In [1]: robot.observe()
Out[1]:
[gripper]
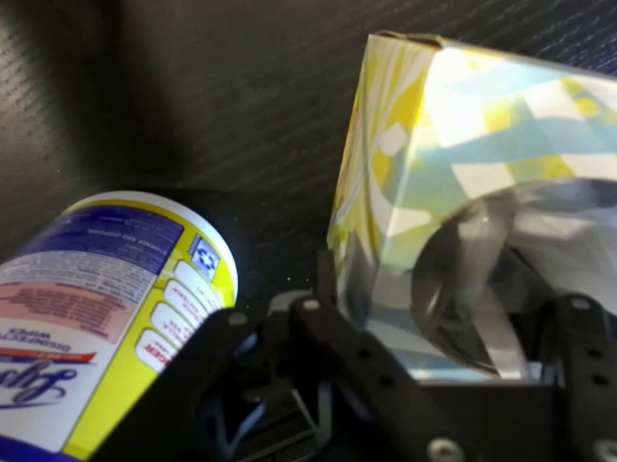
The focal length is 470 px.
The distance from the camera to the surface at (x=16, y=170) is twenty-five centimetres.
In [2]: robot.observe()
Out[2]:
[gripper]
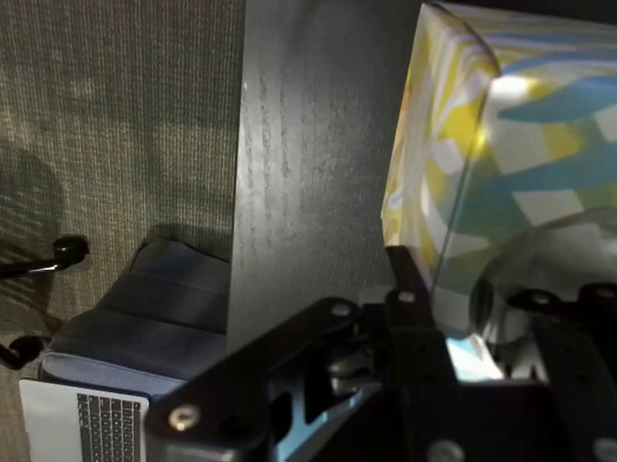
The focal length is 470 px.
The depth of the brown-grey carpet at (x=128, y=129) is one hundred seven centimetres.
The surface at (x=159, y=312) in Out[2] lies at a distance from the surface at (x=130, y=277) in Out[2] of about fourteen centimetres.
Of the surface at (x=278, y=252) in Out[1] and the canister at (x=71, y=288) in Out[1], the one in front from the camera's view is the canister at (x=71, y=288) in Out[1].
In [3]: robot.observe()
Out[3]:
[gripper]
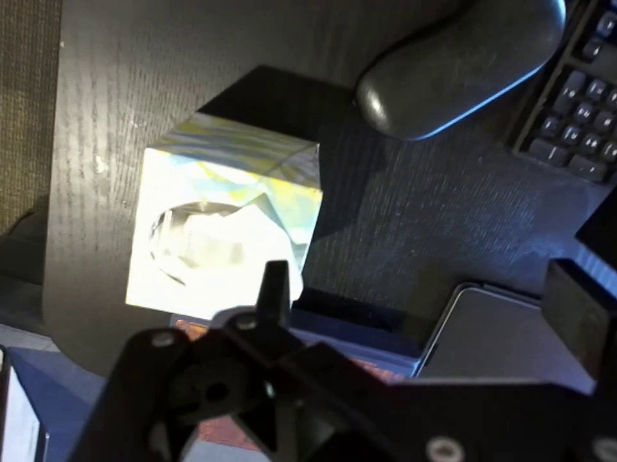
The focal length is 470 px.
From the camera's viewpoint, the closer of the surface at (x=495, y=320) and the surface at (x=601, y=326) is the surface at (x=601, y=326).
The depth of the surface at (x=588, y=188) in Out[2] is eleven centimetres.
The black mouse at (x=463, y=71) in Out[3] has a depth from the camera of thirty-five centimetres.
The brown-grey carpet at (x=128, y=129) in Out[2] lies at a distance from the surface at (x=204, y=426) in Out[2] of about one hundred ten centimetres.
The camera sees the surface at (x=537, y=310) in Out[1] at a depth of thirteen centimetres.
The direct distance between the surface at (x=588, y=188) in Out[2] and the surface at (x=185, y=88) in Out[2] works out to one hundred one centimetres.
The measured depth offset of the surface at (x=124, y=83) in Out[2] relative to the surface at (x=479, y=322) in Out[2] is ninety-one centimetres.
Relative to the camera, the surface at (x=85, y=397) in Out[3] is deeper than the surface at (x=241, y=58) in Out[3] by fifty-two centimetres.
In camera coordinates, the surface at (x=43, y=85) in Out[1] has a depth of twenty-four centimetres.
